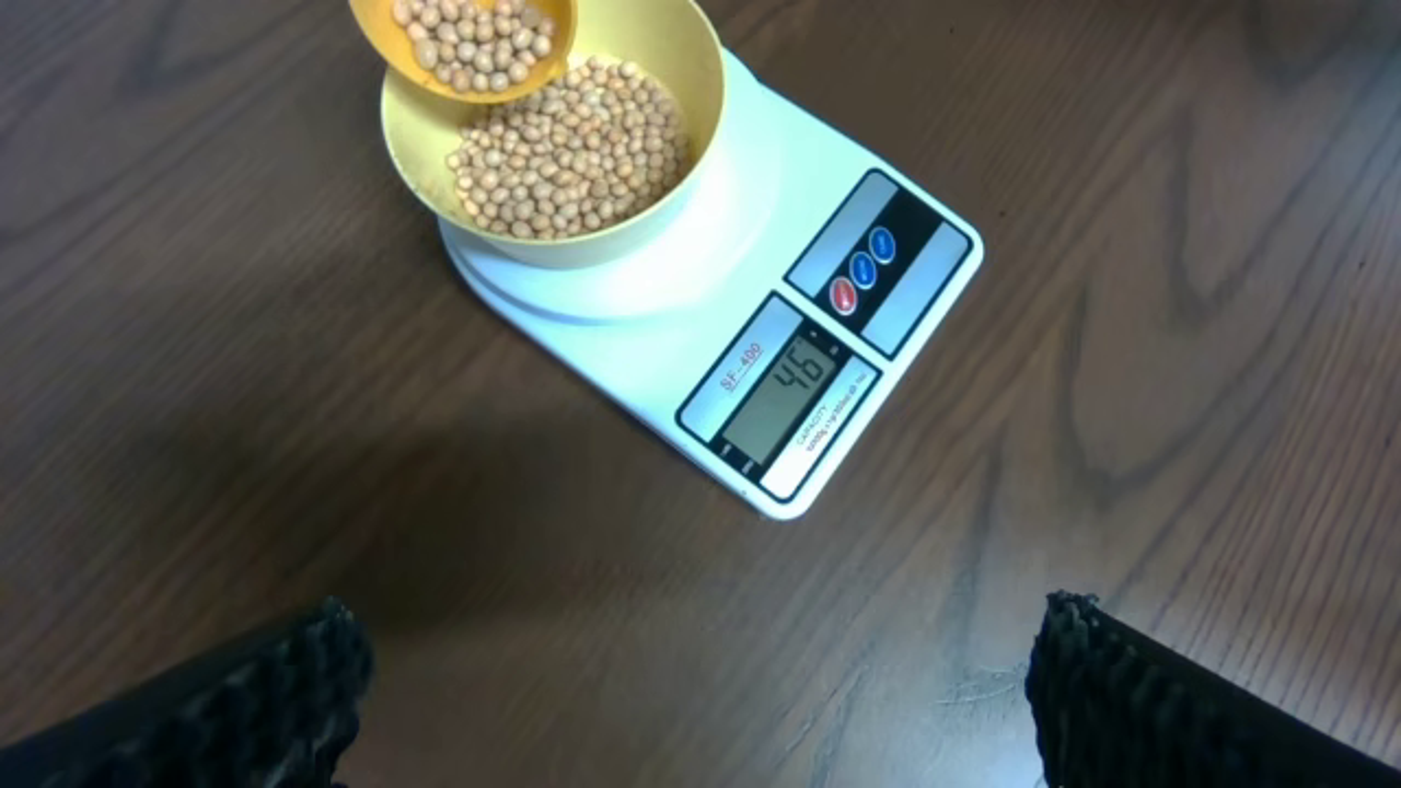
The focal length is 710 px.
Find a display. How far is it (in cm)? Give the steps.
Pixel: (800, 373)
Endpoints: (742, 450), (819, 348)
Size in the image = √((819 - 742)² + (450 - 348)²) = 128 px
Real size ≈ 5.1 cm
Depth = focal length · real size / size in the image = 710 · 5.1 / 128 = 28.3 cm
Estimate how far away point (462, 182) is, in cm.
26.9
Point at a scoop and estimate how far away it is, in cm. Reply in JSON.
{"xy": [517, 90], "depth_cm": 23.8}
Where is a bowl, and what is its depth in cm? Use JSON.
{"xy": [653, 33], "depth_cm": 27.3}
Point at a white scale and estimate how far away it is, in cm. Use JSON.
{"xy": [751, 340], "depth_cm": 28.1}
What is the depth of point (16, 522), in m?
0.281
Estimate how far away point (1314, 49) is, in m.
0.351
